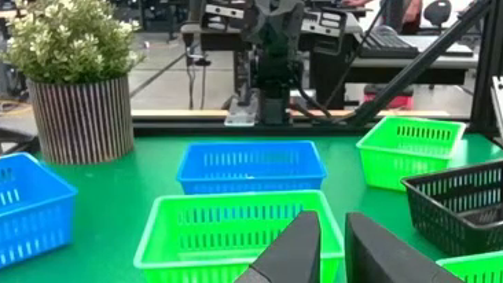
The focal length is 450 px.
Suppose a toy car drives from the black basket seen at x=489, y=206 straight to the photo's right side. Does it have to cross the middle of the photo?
no

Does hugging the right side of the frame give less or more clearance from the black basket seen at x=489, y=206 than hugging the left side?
less

